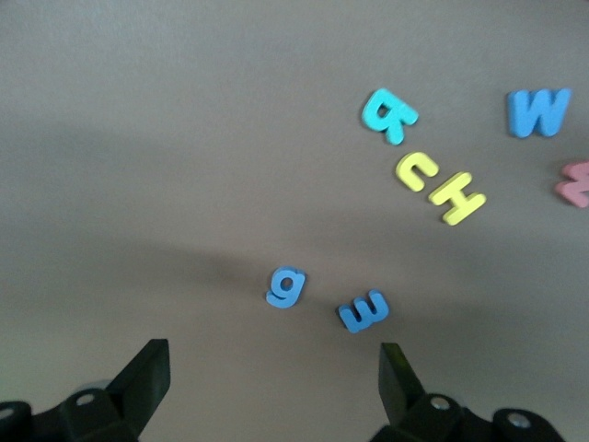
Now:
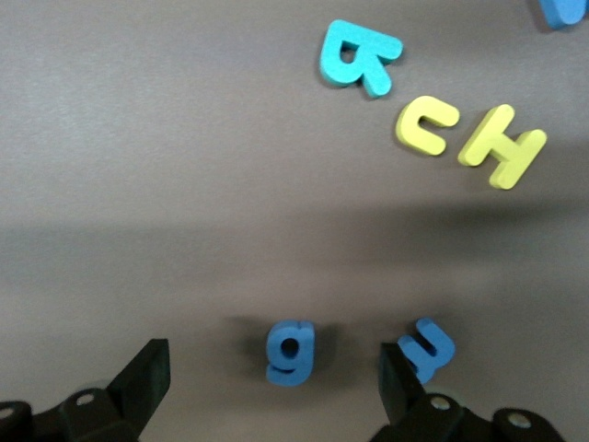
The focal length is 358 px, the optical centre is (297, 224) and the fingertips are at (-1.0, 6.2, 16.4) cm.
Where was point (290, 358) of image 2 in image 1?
[285, 290]
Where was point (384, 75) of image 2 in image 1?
[401, 132]
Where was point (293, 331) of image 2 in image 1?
[292, 274]
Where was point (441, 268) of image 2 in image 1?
[395, 262]
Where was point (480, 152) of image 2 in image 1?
[443, 197]
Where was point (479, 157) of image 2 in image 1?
[441, 200]
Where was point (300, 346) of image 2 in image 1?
[293, 284]
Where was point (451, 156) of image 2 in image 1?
[424, 194]
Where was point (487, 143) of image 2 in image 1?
[449, 193]
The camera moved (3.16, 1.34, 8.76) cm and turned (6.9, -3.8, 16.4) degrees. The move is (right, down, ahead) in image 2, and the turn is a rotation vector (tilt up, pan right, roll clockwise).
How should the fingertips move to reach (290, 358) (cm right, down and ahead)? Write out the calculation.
Same point in image 1: (285, 290)
Lens distortion: small
With the camera's turn undone = (285, 290) rotated by (-6.9, 3.8, -16.4) degrees = (334, 333)
Parallax in x = 334 - 290 = 44 px
Pixels from centre = 334 - 297 = 37 px
Depth = (focal length · move right - pixels from centre · move ahead) / parallax = (358 · 3.16 - 37 · 8.76) / 44 = (1131.28 - 324.12) / 44 = 807.16 / 44 = 18.3 cm
Right of the camera = (x - centre x) · depth / focal length = (290 - 297) · 18.3 / 358 = -0.4 cm
Down from the camera = (y - centre y) · depth / focal length = (358 - 224) · 18.3 / 358 = 6.8 cm
Offset = (right, down, depth) - fingertips = (-0.4, 6.8, 18.3) - (-1.0, 6.2, 16.4) = (0.6, 0.6, 1.9) cm
Between the fingers? no
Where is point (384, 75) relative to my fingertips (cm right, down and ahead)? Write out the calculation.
Same point in image 1: (401, 132)
Lens distortion: small
With the camera's turn undone = (401, 132) rotated by (-6.9, 3.8, -16.4) degrees = (400, 146)
Parallax in y = 146 - 75 = 71 px
Pixels from centre = 146 - 224 = -78 px
Depth = (focal length · move down - pixels from centre · move ahead) / parallax = (358 · 1.34 - (-78) · 8.76) / 71 = (479.72 - (-683.28)) / 71 = 1163 / 71 = 16.4 cm
Right of the camera = (x - centre x) · depth / focal length = (384 - 297) · 16.4 / 358 = 4.0 cm
Down from the camera = (y - centre y) · depth / focal length = (75 - 224) · 16.4 / 358 = -6.8 cm
Offset = (right, down, depth) - fingertips = (4.0, -6.8, 16.4) - (-1.0, 6.2, 16.4) = (5.0, -13.0, 0.0) cm
Between the fingers? no
